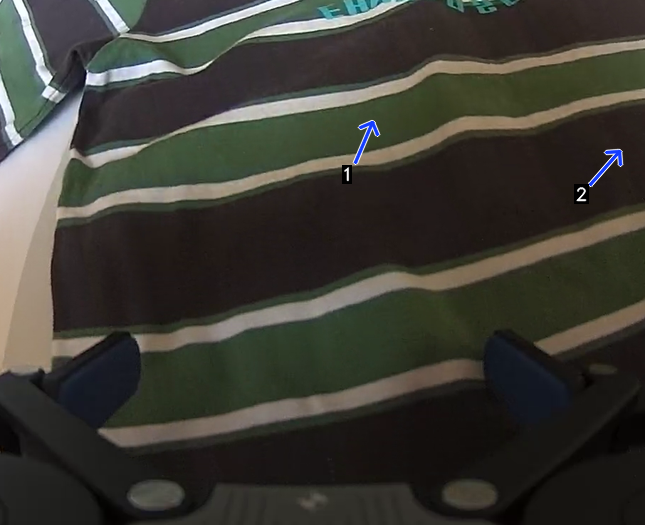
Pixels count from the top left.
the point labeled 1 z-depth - 19.0 centimeters.
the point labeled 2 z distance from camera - 17.0 centimeters.
